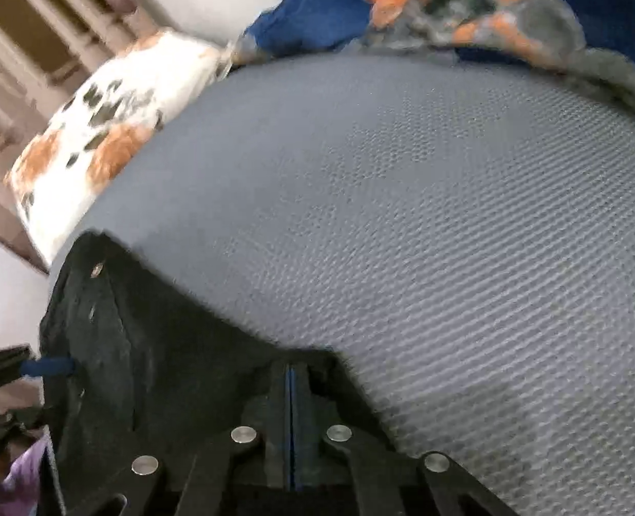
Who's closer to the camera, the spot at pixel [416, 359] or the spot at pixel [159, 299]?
the spot at pixel [416, 359]
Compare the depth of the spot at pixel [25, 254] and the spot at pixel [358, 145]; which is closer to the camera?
the spot at pixel [358, 145]
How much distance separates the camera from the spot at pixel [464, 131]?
~195 millimetres
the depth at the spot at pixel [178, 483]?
~55 millimetres
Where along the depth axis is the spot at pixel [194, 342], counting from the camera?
~146 millimetres
